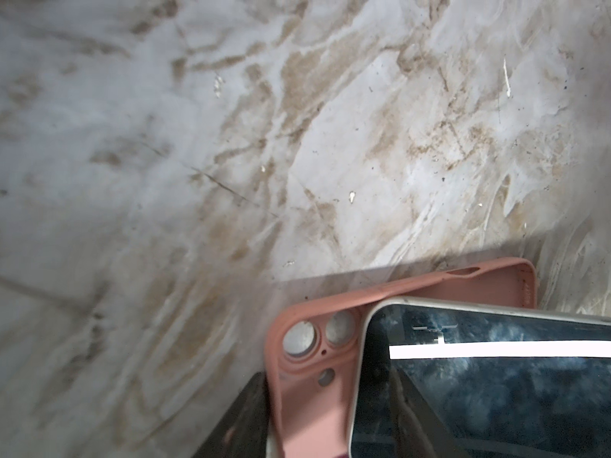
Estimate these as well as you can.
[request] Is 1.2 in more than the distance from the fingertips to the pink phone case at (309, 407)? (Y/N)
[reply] Y.
